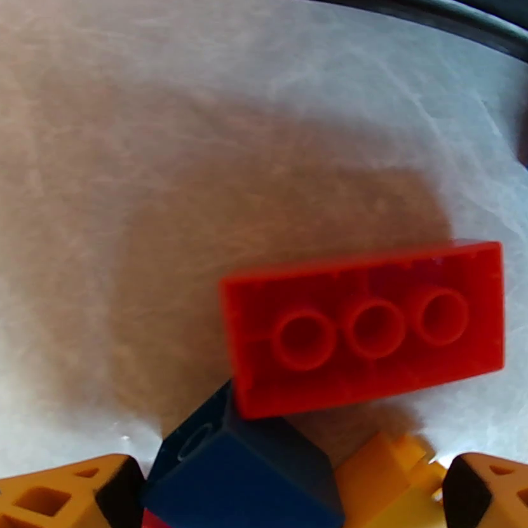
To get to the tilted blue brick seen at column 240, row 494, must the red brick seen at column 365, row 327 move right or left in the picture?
Left
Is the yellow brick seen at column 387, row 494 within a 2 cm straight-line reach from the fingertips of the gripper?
No
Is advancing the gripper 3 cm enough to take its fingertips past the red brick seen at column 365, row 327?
Yes
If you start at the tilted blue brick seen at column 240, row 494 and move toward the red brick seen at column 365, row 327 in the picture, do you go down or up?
Up
